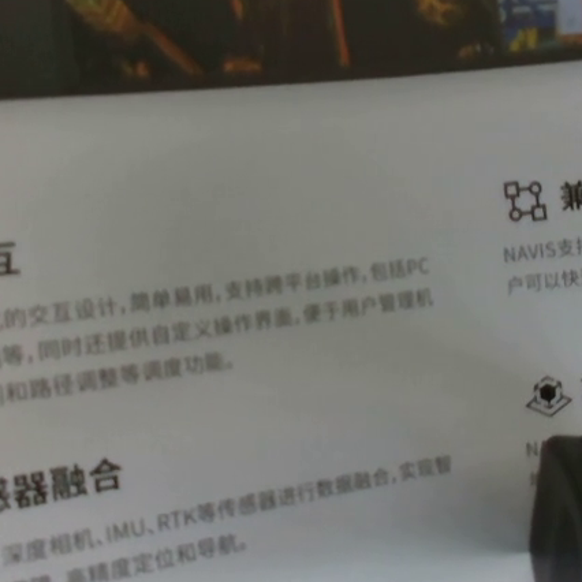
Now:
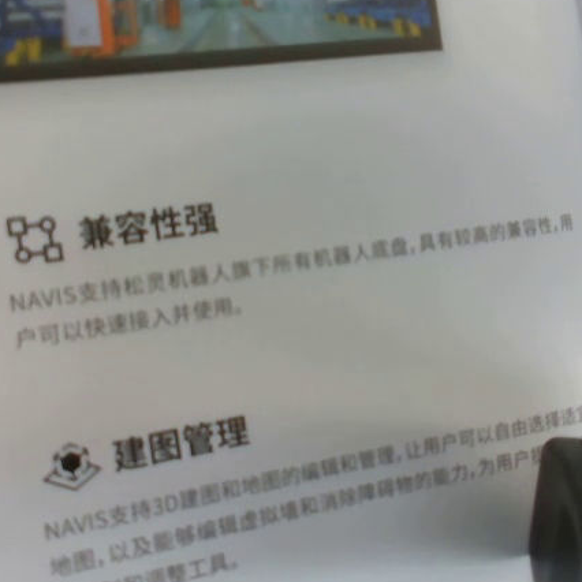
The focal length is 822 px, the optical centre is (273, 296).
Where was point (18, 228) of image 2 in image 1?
[512, 191]
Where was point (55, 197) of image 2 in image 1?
[542, 165]
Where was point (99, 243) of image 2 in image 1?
[576, 205]
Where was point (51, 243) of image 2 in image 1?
[537, 204]
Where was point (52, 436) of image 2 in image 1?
[534, 369]
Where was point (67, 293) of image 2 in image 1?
[548, 247]
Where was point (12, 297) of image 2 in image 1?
[506, 249]
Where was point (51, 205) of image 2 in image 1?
[538, 172]
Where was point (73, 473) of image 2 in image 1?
[549, 402]
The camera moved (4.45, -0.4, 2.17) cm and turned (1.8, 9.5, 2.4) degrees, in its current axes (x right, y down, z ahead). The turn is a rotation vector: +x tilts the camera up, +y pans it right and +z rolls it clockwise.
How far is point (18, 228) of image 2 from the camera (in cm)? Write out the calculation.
Match in image 1: (512, 191)
Lens distortion: small
With the camera's turn undone = (512, 191) rotated by (-1.8, -9.5, -2.4) degrees = (365, 213)
Shift in x = 365 - 18 = 347 px
Pixels from centre = 365 - 273 = 92 px
Depth = (focal length * move right - pixels from centre * move ahead) / shift = (822 * 4.45 - 92 * 2.17) / 347 = (3657.9 - 199.64) / 347 = 3458.26 / 347 = 10.0 cm
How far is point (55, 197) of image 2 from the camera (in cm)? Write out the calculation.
Match in image 1: (542, 165)
Lens distortion: small
With the camera's turn undone = (542, 165) rotated by (-1.8, -9.5, -2.4) degrees = (392, 188)
Shift in x = 392 - 55 = 337 px
Pixels from centre = 392 - 273 = 119 px
Depth = (focal length * move right - pixels from centre * move ahead) / shift = (822 * 4.45 - 119 * 2.17) / 337 = (3657.9 - 258.23) / 337 = 3399.67 / 337 = 10.1 cm
